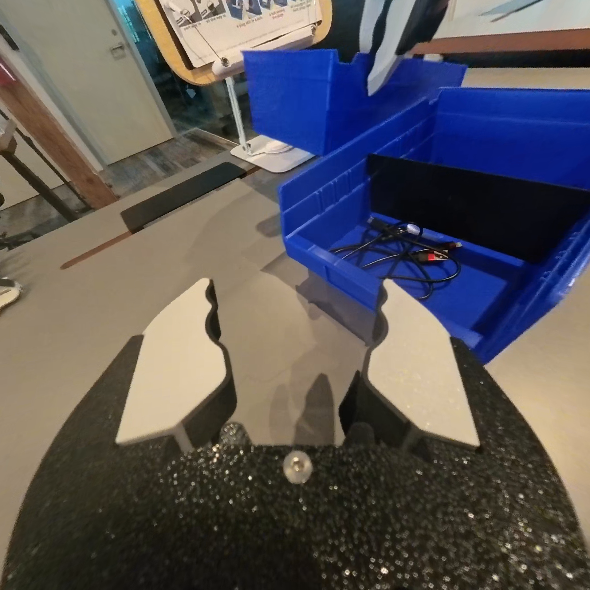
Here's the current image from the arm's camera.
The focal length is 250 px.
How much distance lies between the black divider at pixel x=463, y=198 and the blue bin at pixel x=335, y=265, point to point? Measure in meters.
roughly 0.147 m
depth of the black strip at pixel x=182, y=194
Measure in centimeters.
50.0 cm, roughly.
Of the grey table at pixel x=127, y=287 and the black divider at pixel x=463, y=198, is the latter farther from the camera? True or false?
false
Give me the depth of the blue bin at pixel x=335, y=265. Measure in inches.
Somewhere near 9.0 in.
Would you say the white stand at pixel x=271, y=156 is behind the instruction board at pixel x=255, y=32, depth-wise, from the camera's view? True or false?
true
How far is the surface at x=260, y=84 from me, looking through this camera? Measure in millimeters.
368 mm or so.
